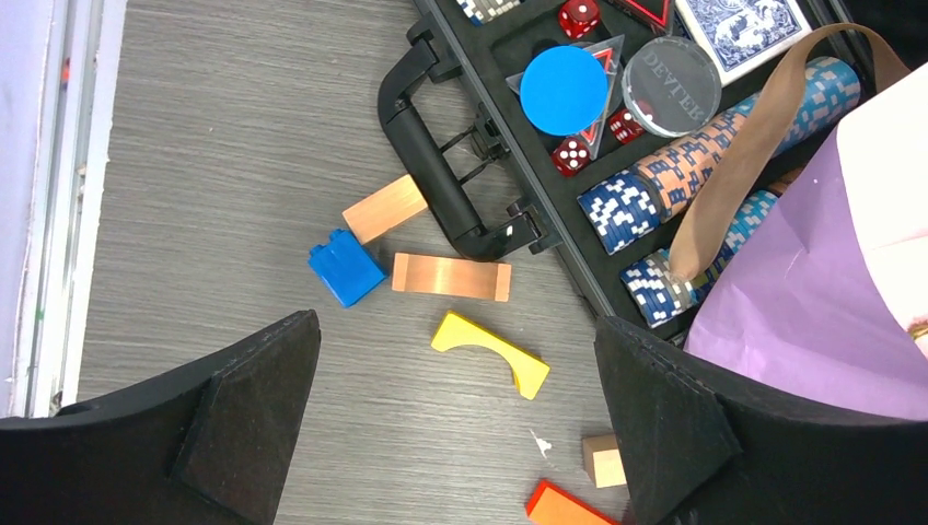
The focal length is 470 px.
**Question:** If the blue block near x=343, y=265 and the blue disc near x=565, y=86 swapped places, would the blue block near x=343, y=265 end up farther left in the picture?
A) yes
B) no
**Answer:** B

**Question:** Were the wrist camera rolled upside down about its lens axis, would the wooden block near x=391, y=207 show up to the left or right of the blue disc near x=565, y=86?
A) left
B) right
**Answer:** B

